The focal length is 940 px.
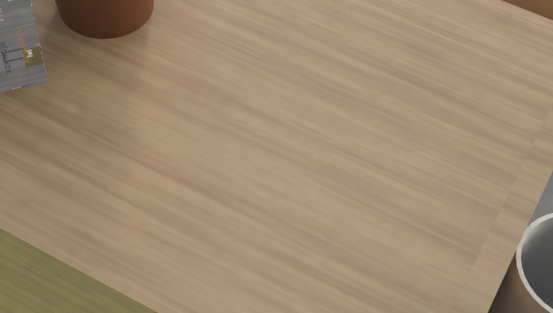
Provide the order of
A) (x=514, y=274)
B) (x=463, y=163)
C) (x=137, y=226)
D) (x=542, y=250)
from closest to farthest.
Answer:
1. (x=137, y=226)
2. (x=463, y=163)
3. (x=514, y=274)
4. (x=542, y=250)

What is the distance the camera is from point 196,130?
1.353ft

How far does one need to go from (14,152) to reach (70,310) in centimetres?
7.2

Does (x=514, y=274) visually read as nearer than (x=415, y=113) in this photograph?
No

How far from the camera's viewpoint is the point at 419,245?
1.252 ft

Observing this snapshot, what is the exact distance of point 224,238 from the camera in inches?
14.92

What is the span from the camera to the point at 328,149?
0.410 m

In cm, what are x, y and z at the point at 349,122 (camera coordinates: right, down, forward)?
(3.3, -1.5, 41.9)

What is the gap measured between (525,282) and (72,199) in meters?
0.304

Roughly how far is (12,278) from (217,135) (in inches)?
4.31

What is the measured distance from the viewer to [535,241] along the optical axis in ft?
2.033

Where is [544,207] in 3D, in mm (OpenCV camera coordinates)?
(212, 40, 740)

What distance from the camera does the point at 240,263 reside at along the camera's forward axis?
37.2cm

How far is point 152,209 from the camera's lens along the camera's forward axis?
38.6 cm

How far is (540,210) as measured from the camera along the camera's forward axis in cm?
73.8

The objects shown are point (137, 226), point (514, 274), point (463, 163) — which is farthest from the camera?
point (514, 274)

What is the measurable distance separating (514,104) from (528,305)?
18.7 cm

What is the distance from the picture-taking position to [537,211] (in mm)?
737

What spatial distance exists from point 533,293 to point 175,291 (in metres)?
0.282

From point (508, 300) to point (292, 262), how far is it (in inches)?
10.49

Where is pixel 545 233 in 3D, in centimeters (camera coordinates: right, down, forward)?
(17.7, 5.0, 61.5)

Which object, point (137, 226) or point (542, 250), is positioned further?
point (542, 250)

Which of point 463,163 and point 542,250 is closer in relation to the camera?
point 463,163
